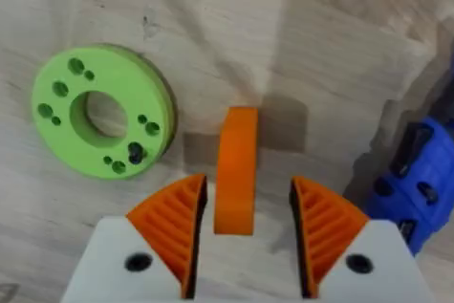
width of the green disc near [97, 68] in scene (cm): 8.7
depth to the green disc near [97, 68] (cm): 21.1
